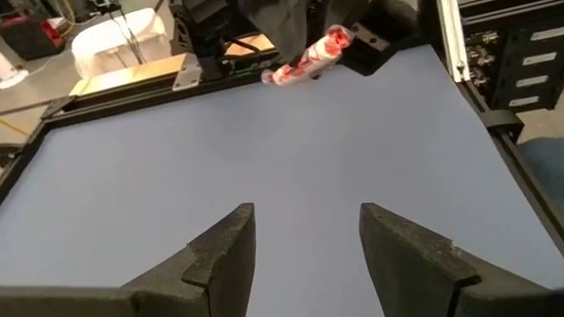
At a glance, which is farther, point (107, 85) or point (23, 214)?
point (107, 85)

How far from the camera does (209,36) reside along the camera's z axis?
0.549 m

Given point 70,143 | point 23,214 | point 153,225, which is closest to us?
point 153,225

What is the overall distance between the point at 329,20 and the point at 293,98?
0.998ft

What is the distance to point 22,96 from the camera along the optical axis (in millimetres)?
2953

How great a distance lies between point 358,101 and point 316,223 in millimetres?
207

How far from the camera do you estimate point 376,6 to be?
0.259m

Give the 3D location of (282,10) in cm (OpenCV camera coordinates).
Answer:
(0.0, -9.4, 21.4)

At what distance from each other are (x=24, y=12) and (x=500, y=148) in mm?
4540

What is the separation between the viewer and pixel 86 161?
0.553 metres

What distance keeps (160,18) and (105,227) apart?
1.554 meters

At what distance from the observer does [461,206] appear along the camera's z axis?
1.091ft

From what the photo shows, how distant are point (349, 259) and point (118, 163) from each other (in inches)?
15.49

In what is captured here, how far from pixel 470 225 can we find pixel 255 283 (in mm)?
216

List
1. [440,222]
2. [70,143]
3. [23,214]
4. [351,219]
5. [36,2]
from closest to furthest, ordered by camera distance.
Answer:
[440,222]
[351,219]
[23,214]
[70,143]
[36,2]

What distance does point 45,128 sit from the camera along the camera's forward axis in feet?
2.125

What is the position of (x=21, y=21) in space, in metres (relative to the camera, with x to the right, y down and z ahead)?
(-2.582, -1.362, 3.265)

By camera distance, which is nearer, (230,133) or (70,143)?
(230,133)

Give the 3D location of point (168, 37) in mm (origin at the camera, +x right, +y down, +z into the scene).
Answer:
(-587, -629, 1730)

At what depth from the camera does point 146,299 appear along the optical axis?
0.036 meters

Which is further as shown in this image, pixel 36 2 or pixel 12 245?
pixel 36 2

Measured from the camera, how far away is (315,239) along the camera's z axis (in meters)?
0.348

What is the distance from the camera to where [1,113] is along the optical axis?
282.4 centimetres
